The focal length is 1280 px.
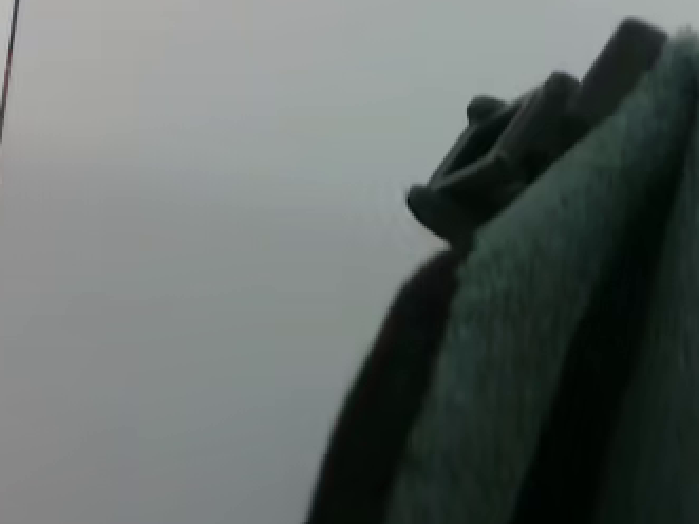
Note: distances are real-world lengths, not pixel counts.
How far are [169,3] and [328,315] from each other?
223mm

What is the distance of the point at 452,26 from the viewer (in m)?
0.850

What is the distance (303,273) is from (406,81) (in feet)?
0.466

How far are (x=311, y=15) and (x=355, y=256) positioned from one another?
15.7cm

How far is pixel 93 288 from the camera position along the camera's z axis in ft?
2.728

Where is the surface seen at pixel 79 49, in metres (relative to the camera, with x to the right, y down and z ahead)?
(-0.171, -0.134, 0.839)

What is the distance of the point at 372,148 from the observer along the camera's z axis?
0.844 meters

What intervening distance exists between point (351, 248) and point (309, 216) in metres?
0.034

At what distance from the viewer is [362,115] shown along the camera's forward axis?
84.5cm

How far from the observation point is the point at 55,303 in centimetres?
83.0

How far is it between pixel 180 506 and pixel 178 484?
0.014 meters

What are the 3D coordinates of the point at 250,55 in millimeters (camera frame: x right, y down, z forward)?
(-63, -132, 843)

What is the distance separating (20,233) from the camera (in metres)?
0.831

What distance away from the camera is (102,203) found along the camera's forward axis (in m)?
0.834

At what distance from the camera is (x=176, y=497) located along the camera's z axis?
829 millimetres

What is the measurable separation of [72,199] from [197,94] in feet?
0.342

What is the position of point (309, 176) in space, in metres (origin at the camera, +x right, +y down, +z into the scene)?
(-0.026, -0.055, 0.841)

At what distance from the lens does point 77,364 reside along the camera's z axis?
82.9cm
